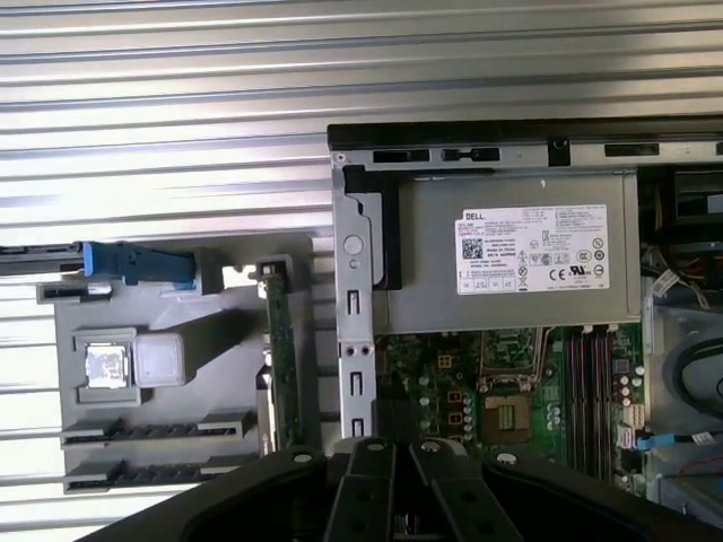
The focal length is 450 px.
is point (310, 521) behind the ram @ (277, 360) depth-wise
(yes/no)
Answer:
No.
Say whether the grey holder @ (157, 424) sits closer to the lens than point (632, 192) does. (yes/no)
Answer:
No.
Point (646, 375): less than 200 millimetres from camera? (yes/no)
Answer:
No.
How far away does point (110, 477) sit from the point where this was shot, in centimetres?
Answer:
About 35.6 centimetres.
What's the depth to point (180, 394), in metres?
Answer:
About 0.372 metres.
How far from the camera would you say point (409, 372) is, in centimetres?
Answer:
About 36.5 centimetres.
